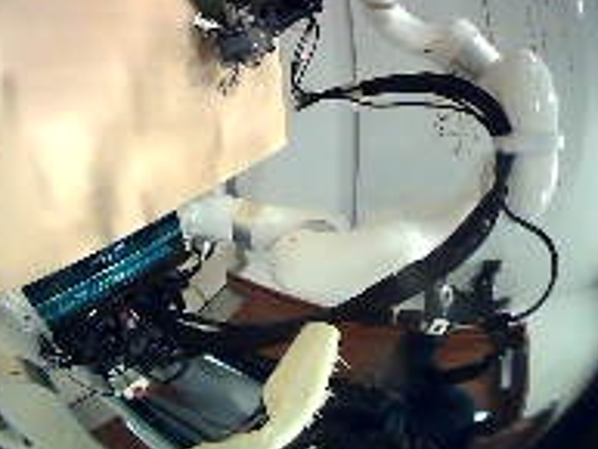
Tell me how far into the scene pixel [271, 227] sits, measured from the camera. Measure in centimetres. Leave out the unit.
Answer: 40.6
distance camera pixel [280, 23]
Measure in centimetres. Leave out the unit.
Answer: 32.0
Camera-to-pixel [289, 134] range? Measure in centimetres. Leave out the unit.
Answer: 119.1
Pixel [261, 23] vs pixel [91, 47]: how much deeper into the scene is the first? Measure in centimetres. Leave out the unit.
Answer: 13.2
